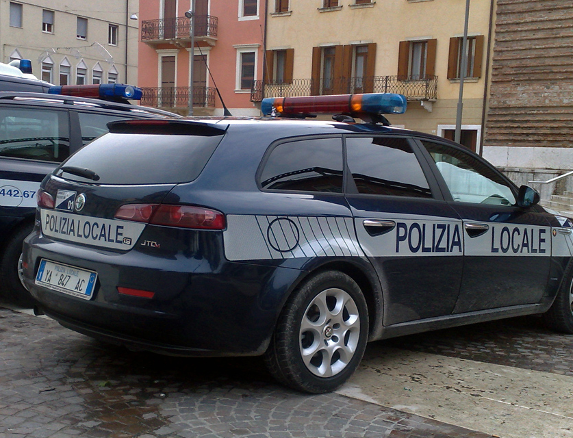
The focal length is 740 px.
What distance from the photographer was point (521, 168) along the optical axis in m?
25.3

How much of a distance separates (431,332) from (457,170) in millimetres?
1291

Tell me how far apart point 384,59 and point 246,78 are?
26.6 ft

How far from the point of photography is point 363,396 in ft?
12.8

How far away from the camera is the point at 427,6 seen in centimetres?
3094

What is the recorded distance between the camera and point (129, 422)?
3.37 meters

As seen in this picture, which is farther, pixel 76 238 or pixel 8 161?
pixel 8 161

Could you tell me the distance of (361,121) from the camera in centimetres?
461

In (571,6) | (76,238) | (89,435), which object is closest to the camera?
(89,435)

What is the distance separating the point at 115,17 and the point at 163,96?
37.0ft

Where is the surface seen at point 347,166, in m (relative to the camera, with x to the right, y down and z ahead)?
(0.34, -0.29, 4.17)

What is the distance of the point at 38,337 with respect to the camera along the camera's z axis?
4.82 m

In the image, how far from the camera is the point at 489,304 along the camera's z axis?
16.0ft

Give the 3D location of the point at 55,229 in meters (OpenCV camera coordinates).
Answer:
(-1.26, 0.06, 4.13)

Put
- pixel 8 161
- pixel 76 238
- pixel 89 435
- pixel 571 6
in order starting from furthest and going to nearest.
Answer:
pixel 571 6, pixel 8 161, pixel 76 238, pixel 89 435

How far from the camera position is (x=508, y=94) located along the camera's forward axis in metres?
28.9

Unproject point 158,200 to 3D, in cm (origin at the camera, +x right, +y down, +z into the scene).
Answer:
(-62, -9, 361)

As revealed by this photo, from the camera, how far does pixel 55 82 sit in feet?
146

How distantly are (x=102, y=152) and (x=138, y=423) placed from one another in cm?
157

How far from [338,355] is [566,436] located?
47.1 inches

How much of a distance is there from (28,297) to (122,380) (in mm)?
2065

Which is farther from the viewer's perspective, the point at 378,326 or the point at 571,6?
the point at 571,6
